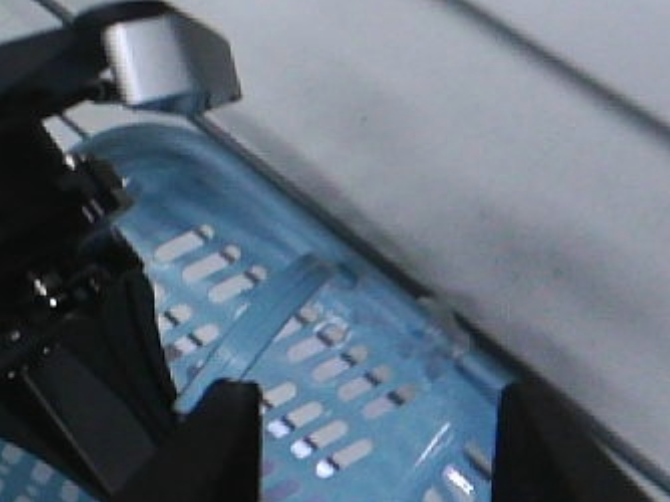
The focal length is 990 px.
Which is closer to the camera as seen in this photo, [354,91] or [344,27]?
[344,27]

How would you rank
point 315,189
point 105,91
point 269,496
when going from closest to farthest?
point 105,91 → point 269,496 → point 315,189

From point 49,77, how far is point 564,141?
0.231 meters

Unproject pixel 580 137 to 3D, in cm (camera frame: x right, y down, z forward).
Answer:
(10.4, -4.8, 41.5)

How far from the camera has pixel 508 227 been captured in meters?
0.491

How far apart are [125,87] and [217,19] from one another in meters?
0.301

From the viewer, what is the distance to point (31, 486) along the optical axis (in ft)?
1.311

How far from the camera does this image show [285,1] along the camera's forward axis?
510 mm

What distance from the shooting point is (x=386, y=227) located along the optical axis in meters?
0.498

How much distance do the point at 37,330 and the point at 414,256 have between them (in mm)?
235

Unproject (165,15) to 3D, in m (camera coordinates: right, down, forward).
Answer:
(-0.047, -0.065, 0.273)

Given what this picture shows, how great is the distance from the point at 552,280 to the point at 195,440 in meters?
0.394

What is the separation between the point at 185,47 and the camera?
27.6cm

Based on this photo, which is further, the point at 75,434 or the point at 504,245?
the point at 504,245

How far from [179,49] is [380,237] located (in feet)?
0.780

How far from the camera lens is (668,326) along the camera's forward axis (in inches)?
18.06

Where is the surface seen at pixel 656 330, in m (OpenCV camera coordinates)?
(0.150, 0.037, 0.459)

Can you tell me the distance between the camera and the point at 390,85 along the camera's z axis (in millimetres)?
525

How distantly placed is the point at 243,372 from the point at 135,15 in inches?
8.75

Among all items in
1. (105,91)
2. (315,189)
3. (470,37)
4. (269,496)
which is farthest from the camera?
(315,189)

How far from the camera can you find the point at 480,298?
1.565 feet

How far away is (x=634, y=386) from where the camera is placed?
449 mm

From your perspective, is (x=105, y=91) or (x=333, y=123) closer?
(x=105, y=91)
